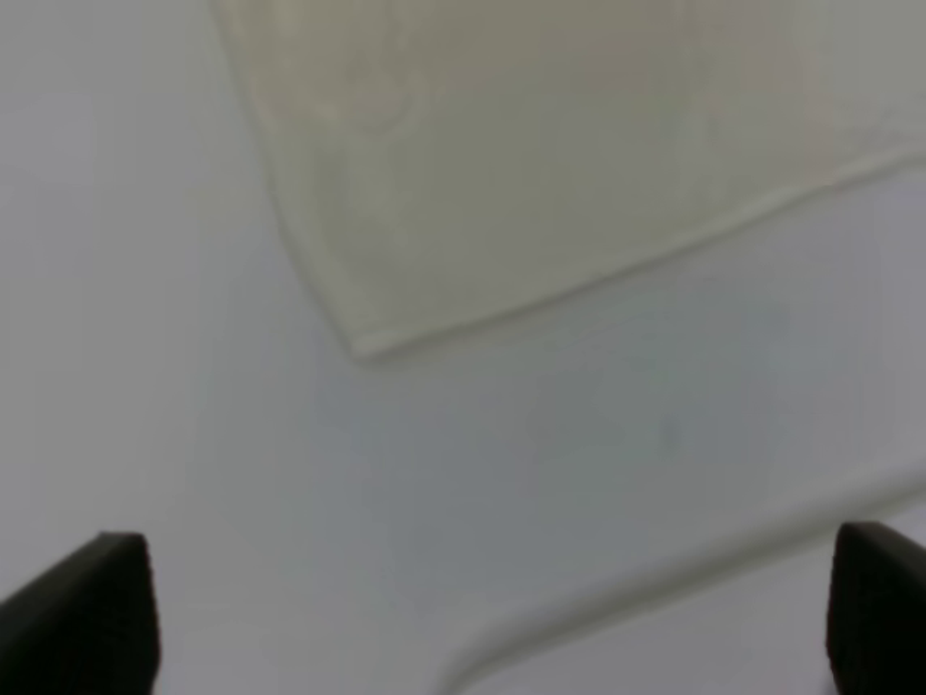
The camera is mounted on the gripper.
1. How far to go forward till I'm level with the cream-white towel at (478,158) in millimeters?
156 mm
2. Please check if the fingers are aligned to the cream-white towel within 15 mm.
No
